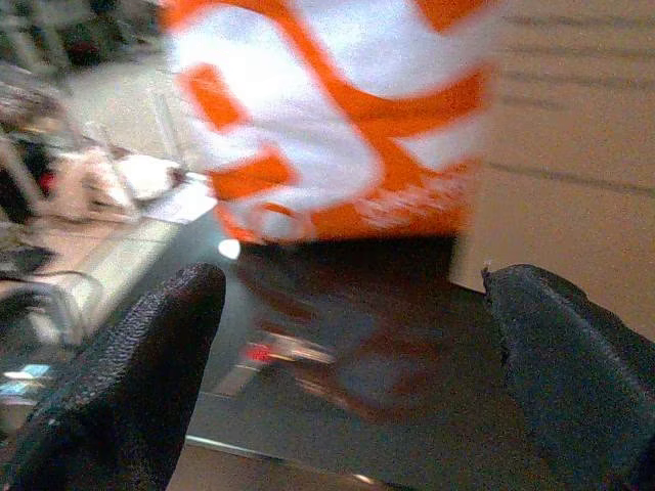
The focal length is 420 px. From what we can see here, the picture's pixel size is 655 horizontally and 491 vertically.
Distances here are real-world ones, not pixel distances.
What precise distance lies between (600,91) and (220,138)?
28.7 cm

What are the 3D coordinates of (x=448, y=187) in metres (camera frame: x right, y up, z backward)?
(0.104, 0.045, -0.357)

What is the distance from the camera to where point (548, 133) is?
255 mm

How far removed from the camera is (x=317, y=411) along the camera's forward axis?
28.6cm

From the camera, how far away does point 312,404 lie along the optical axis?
0.954 ft

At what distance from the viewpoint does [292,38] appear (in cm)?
30.5

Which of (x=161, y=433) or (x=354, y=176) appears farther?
(x=354, y=176)

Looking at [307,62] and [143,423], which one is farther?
[307,62]

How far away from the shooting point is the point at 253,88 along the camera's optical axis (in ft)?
1.10

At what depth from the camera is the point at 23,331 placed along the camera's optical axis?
0.63 meters

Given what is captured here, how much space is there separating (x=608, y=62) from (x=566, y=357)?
0.21 metres

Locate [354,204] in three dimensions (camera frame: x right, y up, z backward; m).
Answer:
(0.025, 0.033, -0.376)

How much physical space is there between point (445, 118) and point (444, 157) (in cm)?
3.3

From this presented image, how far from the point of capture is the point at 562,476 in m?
0.07

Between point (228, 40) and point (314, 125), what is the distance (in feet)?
0.30

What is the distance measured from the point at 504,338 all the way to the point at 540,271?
0.02 metres

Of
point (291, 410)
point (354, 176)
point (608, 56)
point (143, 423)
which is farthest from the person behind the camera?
point (354, 176)

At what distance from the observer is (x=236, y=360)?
32.6cm

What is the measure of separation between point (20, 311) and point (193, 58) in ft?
1.79

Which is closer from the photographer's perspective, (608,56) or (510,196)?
(608,56)

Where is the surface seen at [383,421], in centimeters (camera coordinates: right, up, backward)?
(3.8, -12.1, -27.7)

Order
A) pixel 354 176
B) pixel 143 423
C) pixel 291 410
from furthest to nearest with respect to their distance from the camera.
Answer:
pixel 354 176
pixel 291 410
pixel 143 423

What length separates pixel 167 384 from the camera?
7.0 centimetres
